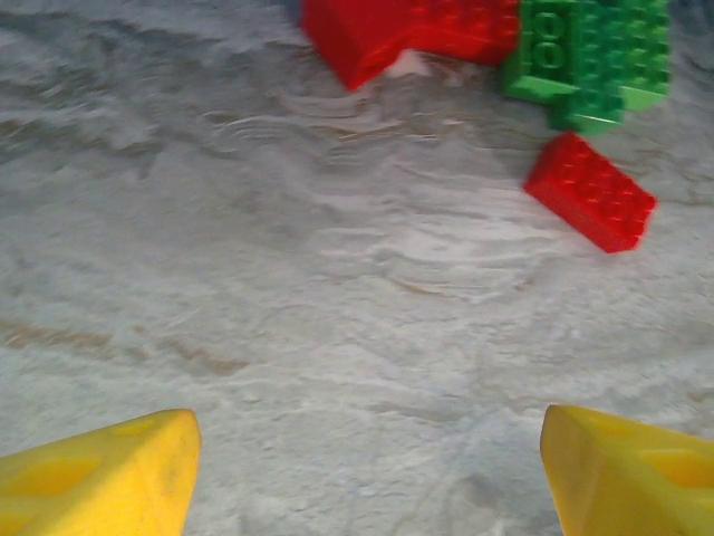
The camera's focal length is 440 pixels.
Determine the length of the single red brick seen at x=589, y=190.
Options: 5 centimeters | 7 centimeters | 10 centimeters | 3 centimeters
7 centimeters

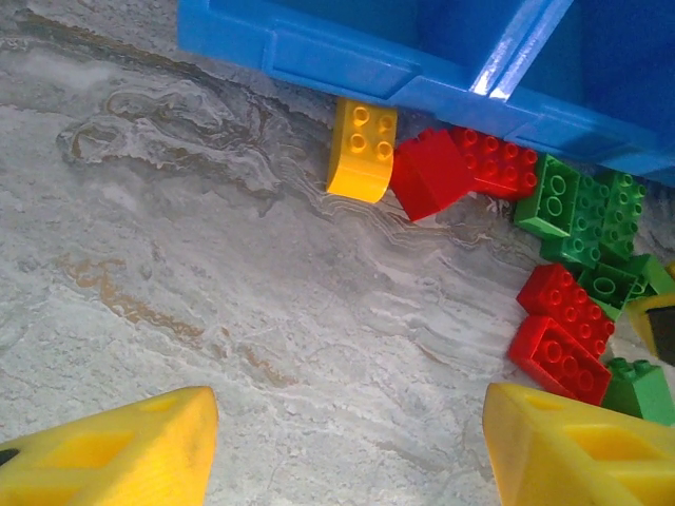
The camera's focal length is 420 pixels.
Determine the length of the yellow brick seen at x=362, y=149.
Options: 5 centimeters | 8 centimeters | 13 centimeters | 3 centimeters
5 centimeters

